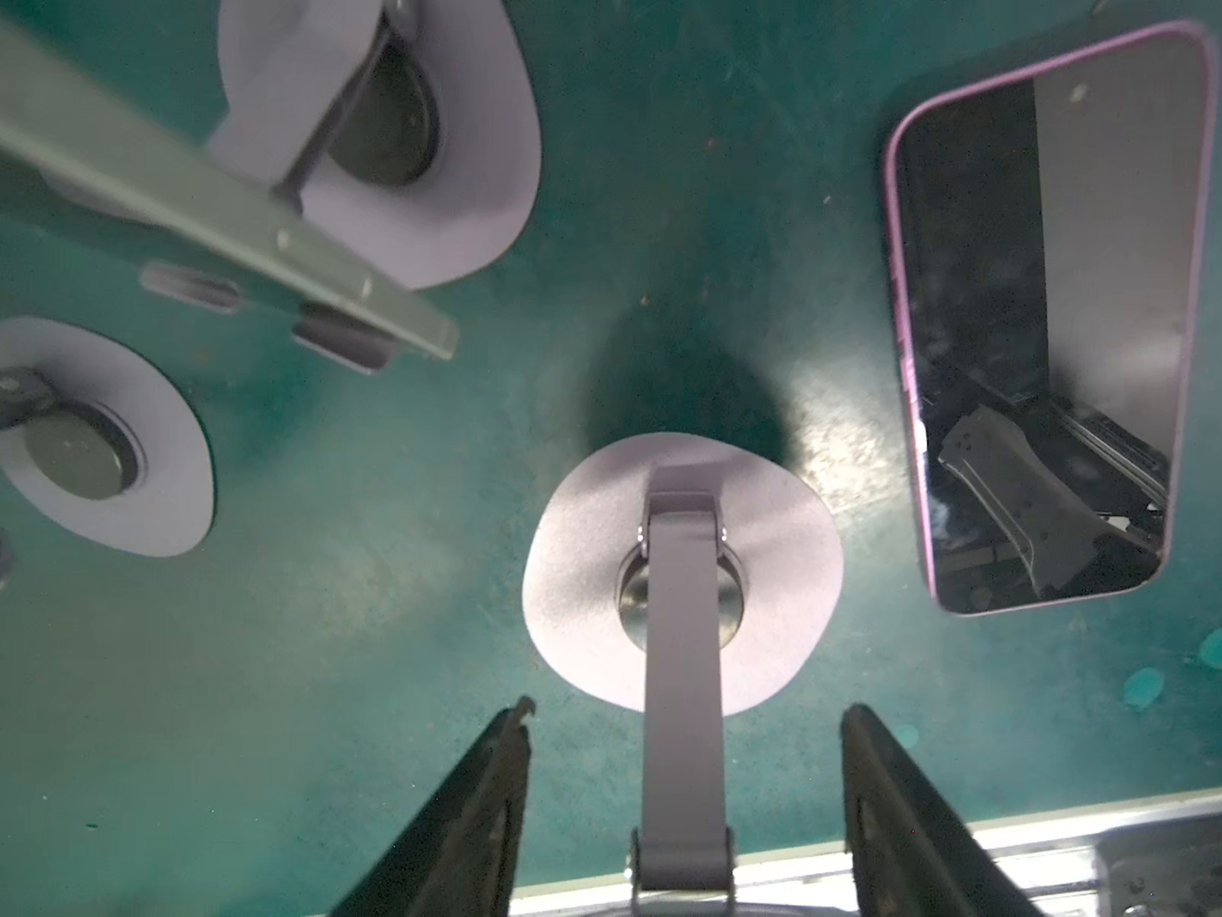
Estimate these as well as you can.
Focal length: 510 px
If one arm comes in from the left edge of the photo and another from the right, which arm is nearer to the purple-rimmed phone, right or left? right
If the robot turned its wrist camera as little as possible so that the purple-rimmed phone ended up dead centre, would it turn left or right? right
